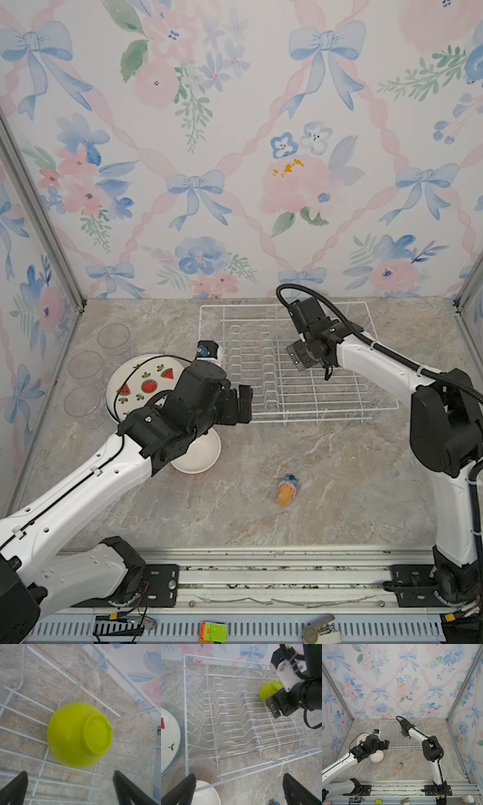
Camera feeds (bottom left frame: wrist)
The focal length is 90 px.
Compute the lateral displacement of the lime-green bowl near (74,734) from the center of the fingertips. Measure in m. Right: 0.006 m.
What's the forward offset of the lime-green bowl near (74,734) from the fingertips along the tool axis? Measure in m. 0.036 m.
